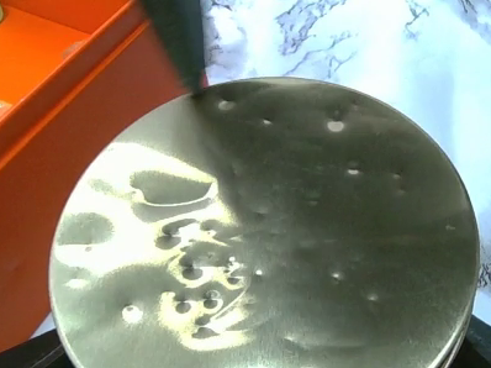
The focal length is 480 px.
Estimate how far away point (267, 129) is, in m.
0.102
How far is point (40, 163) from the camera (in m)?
0.127
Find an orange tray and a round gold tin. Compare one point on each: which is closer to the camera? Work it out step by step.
Orange tray: pixel (6, 220), depth ≈ 12.5 cm
Round gold tin: pixel (265, 269), depth ≈ 8.6 cm
Depths: 8.6 < 12.5
Closer to the camera: round gold tin
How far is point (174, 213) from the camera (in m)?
0.092
